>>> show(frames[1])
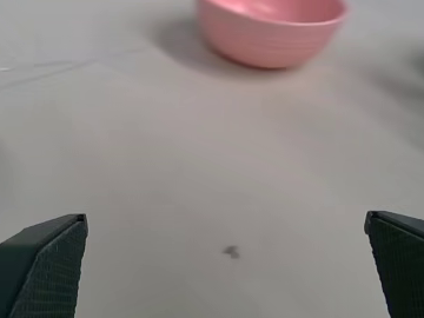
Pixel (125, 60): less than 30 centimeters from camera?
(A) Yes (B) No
B
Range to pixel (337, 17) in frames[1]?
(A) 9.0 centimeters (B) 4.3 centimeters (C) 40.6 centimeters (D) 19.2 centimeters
C
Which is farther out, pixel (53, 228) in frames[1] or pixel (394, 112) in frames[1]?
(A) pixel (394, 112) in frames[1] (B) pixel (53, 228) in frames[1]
A
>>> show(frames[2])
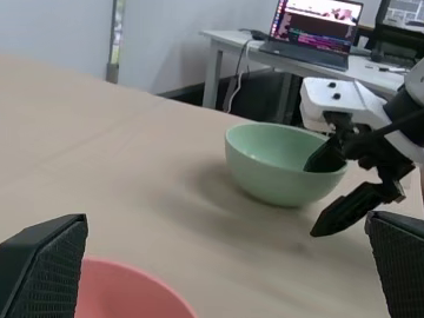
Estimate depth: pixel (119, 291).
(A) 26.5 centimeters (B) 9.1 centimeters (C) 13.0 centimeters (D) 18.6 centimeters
A
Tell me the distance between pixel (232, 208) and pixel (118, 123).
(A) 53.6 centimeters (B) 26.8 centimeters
B
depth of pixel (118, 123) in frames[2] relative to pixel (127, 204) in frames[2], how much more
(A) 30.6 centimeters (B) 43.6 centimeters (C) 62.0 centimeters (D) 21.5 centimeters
D
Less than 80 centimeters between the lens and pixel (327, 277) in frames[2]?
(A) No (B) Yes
B
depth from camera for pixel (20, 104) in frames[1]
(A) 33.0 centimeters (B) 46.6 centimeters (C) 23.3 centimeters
A
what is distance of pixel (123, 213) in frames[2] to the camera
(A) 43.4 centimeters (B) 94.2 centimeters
A
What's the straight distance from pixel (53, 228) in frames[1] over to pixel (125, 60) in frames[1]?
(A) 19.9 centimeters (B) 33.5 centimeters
B
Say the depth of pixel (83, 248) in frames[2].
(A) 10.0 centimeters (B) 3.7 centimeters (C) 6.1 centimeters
A
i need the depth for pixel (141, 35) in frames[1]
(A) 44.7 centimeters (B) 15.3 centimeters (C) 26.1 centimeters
A
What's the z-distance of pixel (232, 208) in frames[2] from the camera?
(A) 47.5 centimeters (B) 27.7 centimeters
A
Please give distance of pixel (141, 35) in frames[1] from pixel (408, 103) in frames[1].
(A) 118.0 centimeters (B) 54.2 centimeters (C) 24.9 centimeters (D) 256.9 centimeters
C
